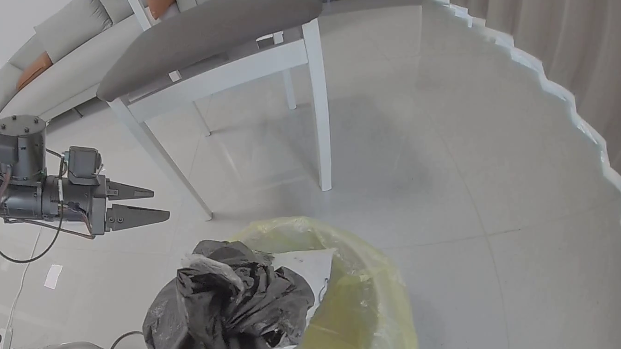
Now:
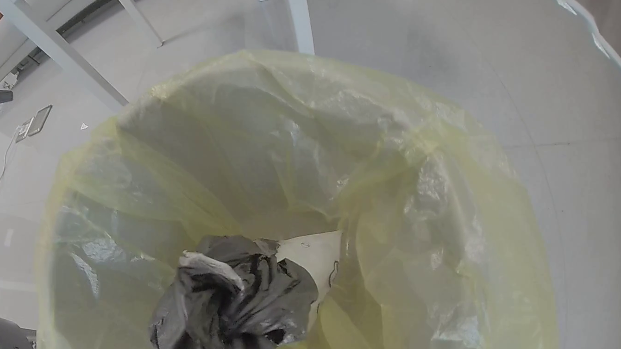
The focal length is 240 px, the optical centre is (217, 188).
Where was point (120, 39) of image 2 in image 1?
[168, 117]
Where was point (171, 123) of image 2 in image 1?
[264, 243]
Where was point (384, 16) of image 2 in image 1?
[384, 134]
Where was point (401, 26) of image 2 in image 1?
[396, 143]
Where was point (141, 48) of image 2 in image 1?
[190, 132]
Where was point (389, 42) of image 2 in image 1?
[385, 159]
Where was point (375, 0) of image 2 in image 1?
[379, 117]
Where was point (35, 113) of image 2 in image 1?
hidden
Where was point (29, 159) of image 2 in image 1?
hidden
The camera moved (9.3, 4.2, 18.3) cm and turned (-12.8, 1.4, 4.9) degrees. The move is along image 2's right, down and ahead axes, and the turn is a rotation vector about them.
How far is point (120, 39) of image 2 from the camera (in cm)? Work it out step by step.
Match in image 1: (168, 117)
Lens distortion: too large to triangulate
Depth ≈ 84.2 cm
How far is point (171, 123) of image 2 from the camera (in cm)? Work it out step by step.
Match in image 1: (264, 243)
Lens distortion: small
With the camera's turn undone = (264, 243) rotated by (12.8, -1.4, -4.9) degrees = (259, 185)
Disparity in x = 259 - 171 = 88 px
Pixels from centre = 259 - 217 = 42 px
Depth = (focal length * move right - pixels from centre * move ahead) / disparity = (240 * 9.3 - 42 * 18.3) / 88 = (2232 - 768.6) / 88 = 1463.4 / 88 = 16.6 cm
